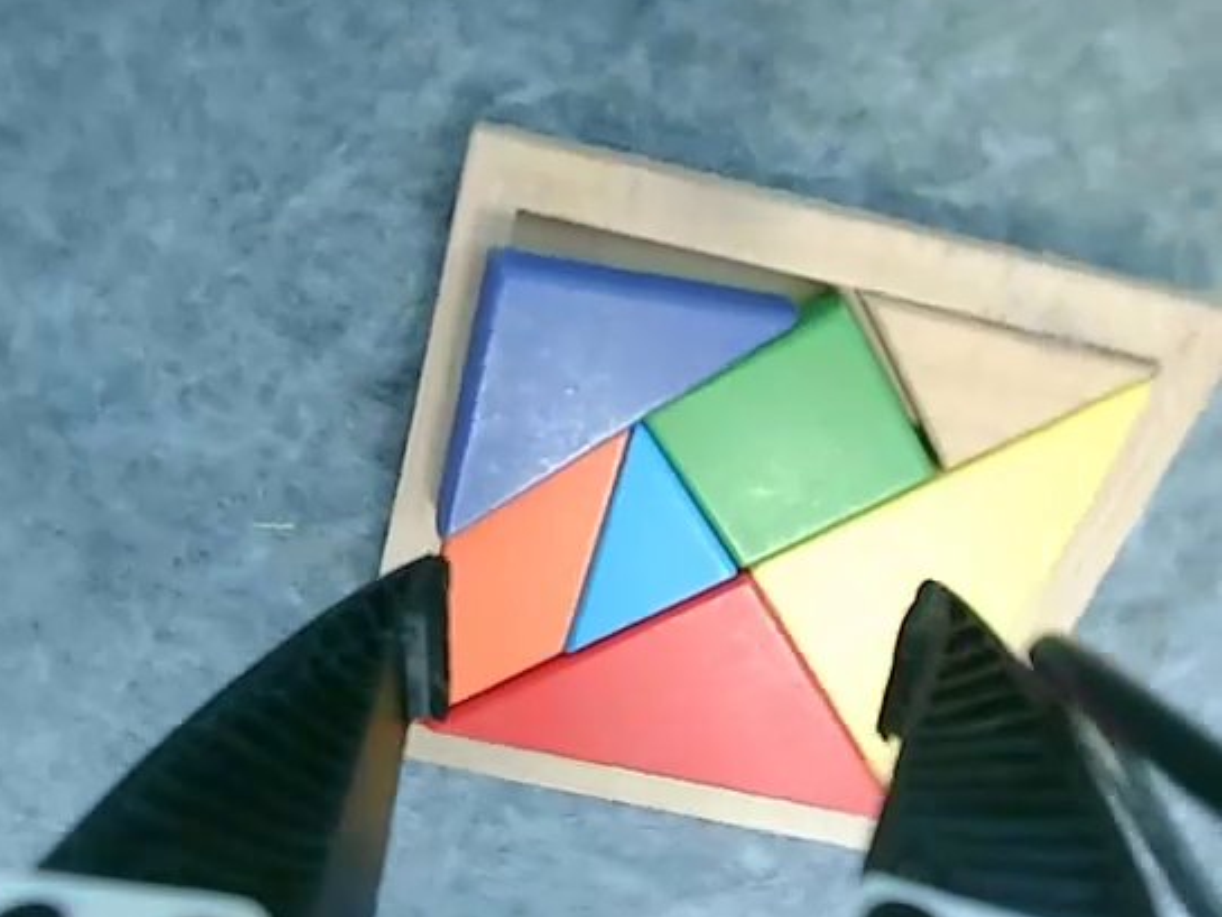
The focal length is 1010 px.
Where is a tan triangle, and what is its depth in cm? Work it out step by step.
Position in the image: (985, 384)
Opposite edges: (980, 453), (1010, 331)
Span in the image = sqrt((1010 - 980)^2 + (453 - 331)^2) = 126 px
True span ≈ 2.1 cm
Distance from the camera = focal length * true span / span in the image = 1010 * 2.1 / 126 = 16.8 cm
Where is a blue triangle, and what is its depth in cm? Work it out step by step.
Position in the image: (581, 346)
Opposite edges: (515, 250), (623, 428)
Span in the image = sqrt((623 - 515)^2 + (428 - 250)^2) = 208 px
True span ≈ 3.3 cm
Distance from the camera = focal length * true span / span in the image = 1010 * 3.3 / 208 = 16.0 cm
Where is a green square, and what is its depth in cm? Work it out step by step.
Position in the image: (797, 440)
Opposite edges: (696, 498), (888, 378)
Span in the image = sqrt((888 - 696)^2 + (498 - 378)^2) = 226 px
True span ≈ 3.6 cm
Distance from the camera = focal length * true span / span in the image = 1010 * 3.6 / 226 = 16.1 cm
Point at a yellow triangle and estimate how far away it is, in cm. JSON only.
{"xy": [985, 530], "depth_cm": 17.0}
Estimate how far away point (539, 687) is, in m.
0.186
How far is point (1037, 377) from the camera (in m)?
0.158
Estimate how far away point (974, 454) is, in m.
0.164
